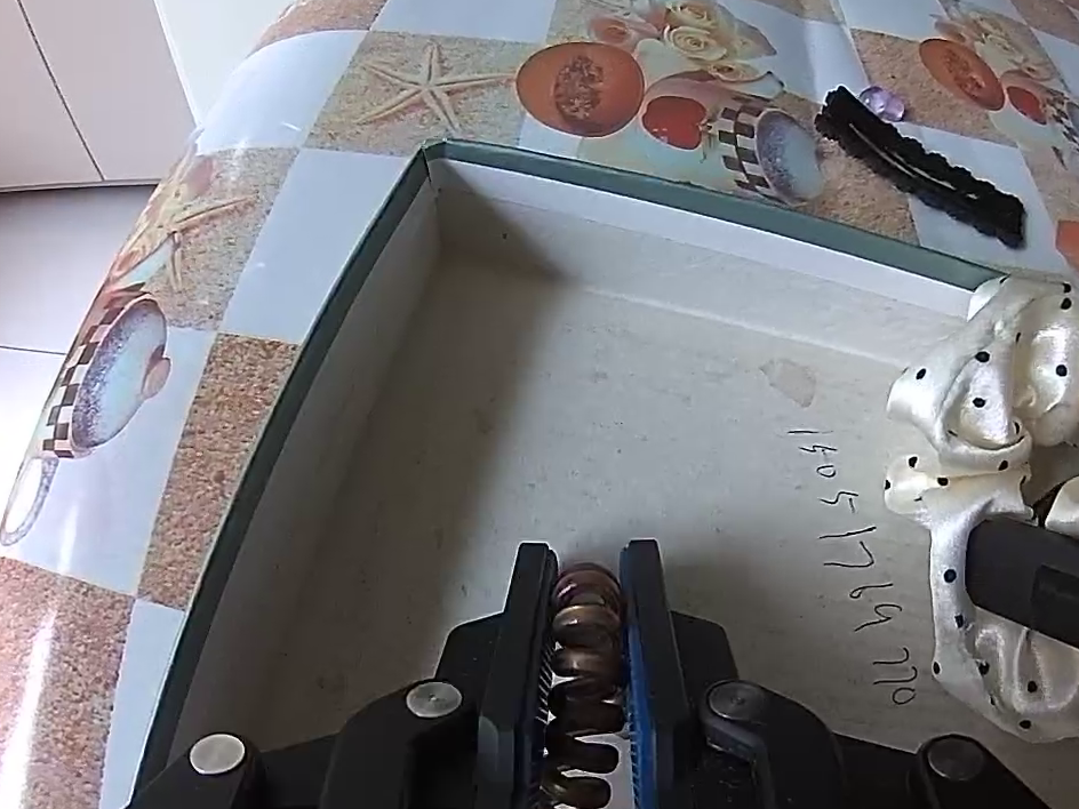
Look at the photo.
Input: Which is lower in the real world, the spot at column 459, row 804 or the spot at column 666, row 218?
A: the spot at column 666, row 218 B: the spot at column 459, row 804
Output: A
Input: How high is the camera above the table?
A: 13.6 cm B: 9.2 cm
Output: A
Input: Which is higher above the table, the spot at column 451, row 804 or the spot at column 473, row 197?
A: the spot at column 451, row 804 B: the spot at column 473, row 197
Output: A
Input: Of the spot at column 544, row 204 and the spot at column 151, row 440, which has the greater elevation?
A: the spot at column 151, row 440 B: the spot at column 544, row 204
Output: B
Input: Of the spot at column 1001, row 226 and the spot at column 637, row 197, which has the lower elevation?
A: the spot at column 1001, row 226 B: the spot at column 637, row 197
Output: A
